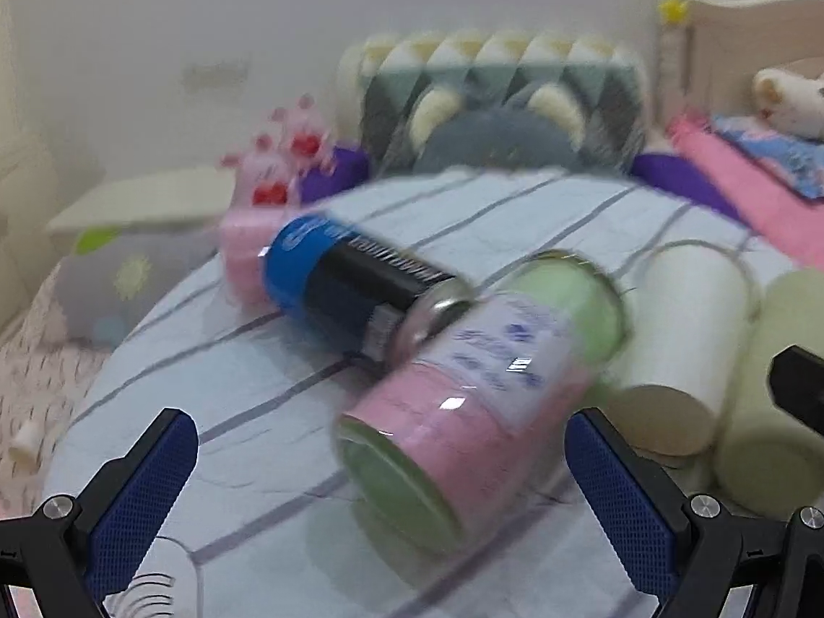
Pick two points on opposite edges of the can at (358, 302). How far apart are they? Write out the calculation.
Physical size ~ 5.8 cm
Edge pixels: (337, 348), (386, 243)
Size in the image = sqrt((386 - 337)**2 + (348 - 243)**2) = 116 px
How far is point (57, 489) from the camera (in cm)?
17.6
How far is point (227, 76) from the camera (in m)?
1.19
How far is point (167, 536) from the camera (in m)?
0.16
